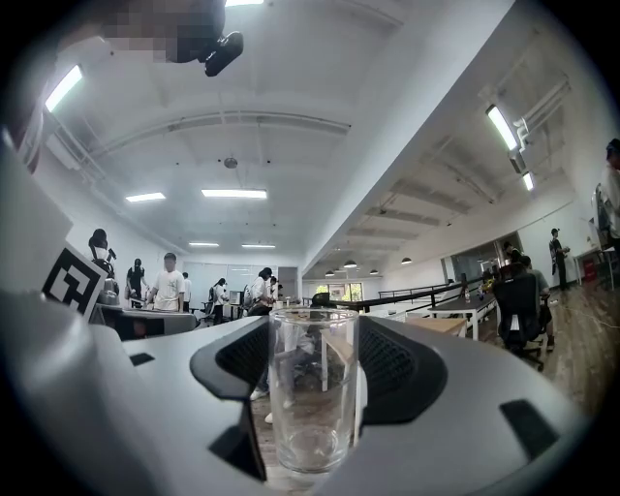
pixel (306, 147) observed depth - 2.52m
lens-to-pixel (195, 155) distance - 2.31m
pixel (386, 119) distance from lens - 1.13m
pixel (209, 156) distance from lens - 2.42m
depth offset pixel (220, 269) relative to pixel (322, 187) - 2.20m
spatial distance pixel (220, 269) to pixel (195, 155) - 4.79m
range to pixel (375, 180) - 1.40m
